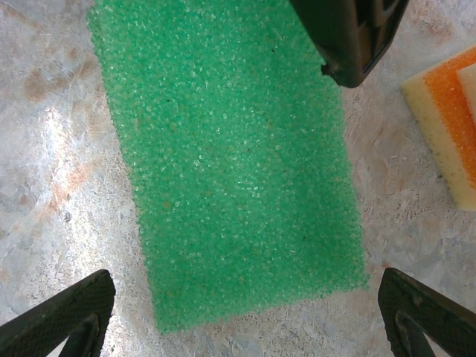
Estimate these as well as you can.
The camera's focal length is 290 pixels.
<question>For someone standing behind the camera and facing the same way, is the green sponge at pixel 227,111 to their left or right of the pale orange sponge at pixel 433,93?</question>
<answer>left</answer>
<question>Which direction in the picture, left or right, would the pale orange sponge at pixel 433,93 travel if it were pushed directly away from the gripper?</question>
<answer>right</answer>
